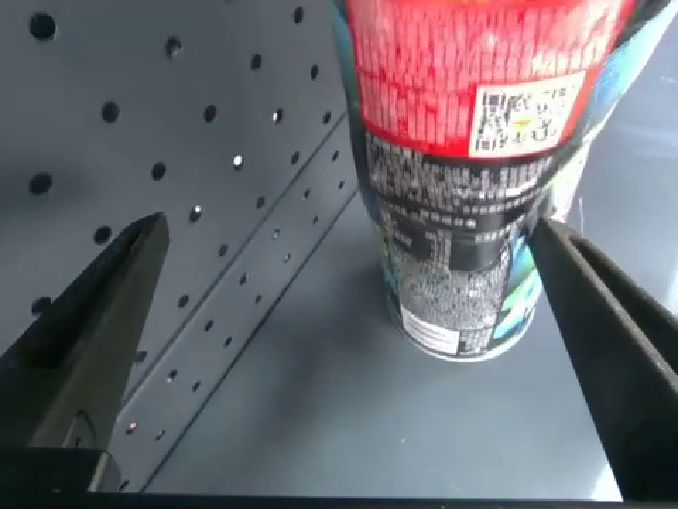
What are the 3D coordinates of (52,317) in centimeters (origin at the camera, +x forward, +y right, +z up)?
(8.3, -5.4, -1.2)

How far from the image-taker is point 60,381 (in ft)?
0.236

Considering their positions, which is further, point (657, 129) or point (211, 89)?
point (657, 129)

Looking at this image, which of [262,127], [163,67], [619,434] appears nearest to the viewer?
[619,434]

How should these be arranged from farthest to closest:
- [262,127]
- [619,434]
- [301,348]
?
1. [301,348]
2. [262,127]
3. [619,434]

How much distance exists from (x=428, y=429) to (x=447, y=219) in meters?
0.121

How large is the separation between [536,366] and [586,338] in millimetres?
109

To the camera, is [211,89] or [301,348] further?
[301,348]

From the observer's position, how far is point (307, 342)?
0.225 metres

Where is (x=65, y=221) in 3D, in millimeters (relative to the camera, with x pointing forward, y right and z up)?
(115, -71, 9)

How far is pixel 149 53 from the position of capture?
0.115 meters

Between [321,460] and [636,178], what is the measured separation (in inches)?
8.73

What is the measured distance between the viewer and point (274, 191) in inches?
7.54

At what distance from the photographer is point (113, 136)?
0.116 metres

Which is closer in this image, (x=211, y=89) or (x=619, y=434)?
(x=619, y=434)

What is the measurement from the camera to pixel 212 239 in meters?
0.170

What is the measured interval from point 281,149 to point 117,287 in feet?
0.344

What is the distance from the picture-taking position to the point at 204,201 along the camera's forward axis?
0.157 metres

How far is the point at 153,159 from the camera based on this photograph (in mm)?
130

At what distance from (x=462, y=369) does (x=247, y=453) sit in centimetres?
10.3

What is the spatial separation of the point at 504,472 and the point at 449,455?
0.021 meters

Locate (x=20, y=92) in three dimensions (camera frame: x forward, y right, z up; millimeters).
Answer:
(93, -67, 34)

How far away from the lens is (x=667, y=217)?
0.810ft
